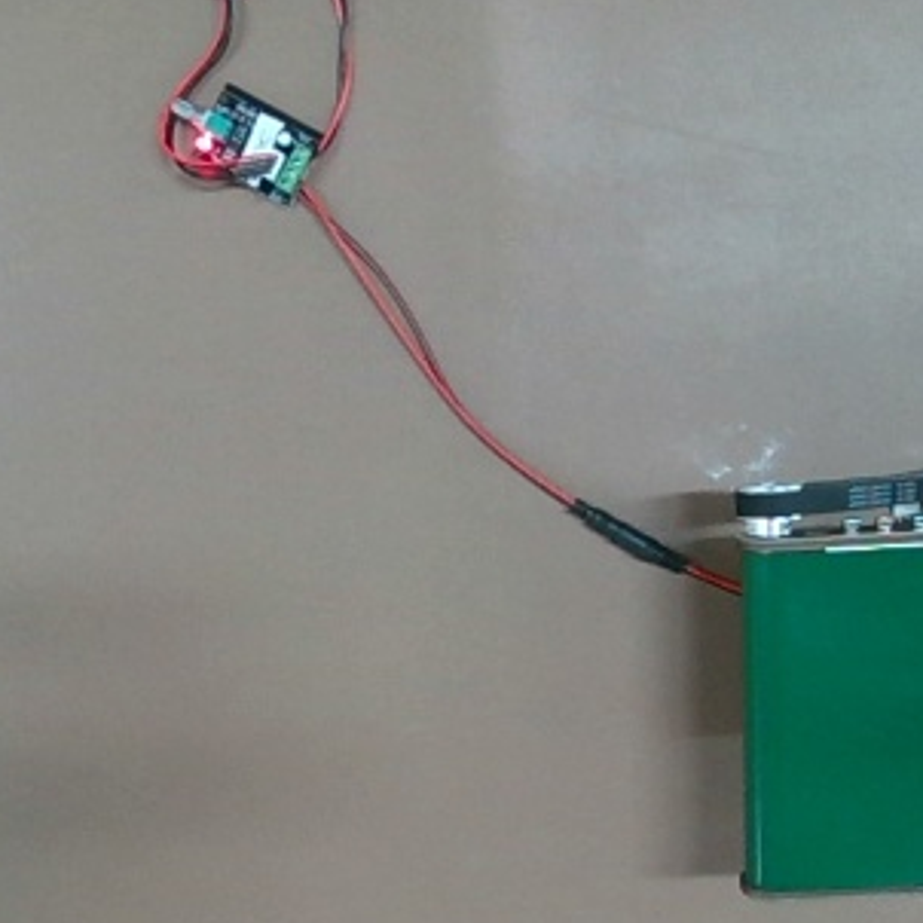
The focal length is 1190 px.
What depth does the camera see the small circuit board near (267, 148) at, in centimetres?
Approximately 52 centimetres.

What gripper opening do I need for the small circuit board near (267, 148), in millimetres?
Approximately 34 millimetres.

